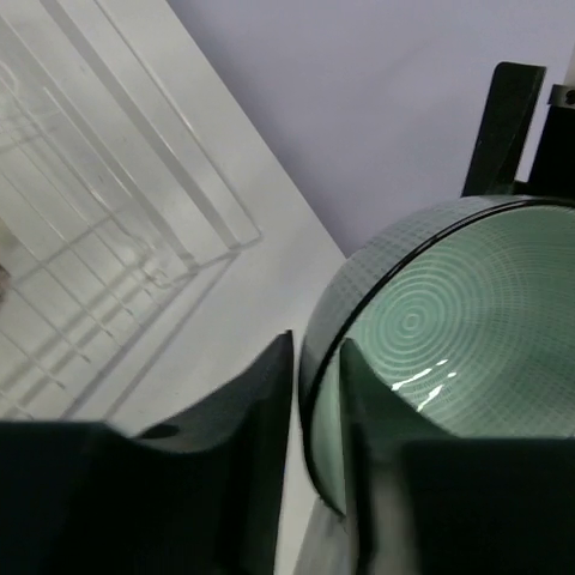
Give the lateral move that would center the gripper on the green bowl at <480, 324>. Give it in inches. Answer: right 2.3
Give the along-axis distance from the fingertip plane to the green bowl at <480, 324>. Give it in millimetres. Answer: 19
